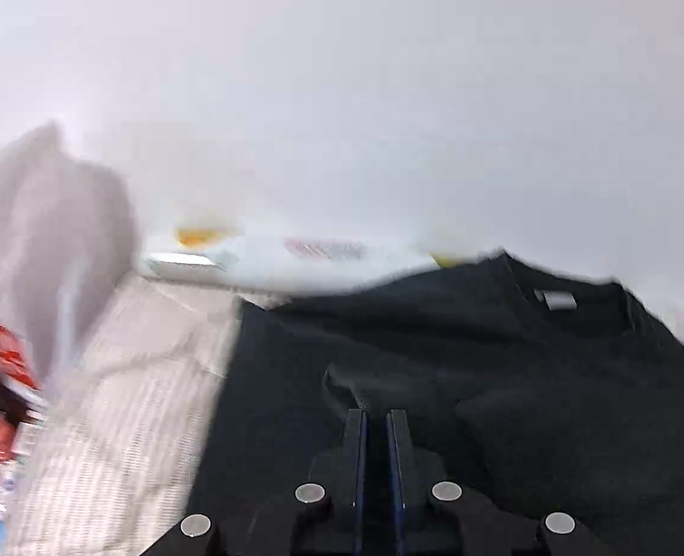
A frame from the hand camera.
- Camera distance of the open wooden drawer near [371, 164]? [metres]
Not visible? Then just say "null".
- null
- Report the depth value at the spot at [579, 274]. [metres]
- I'd say 0.374 m.
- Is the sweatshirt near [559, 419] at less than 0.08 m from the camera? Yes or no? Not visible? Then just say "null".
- No.
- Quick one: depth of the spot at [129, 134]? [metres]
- The camera is 0.304 m from the spot at [129, 134].
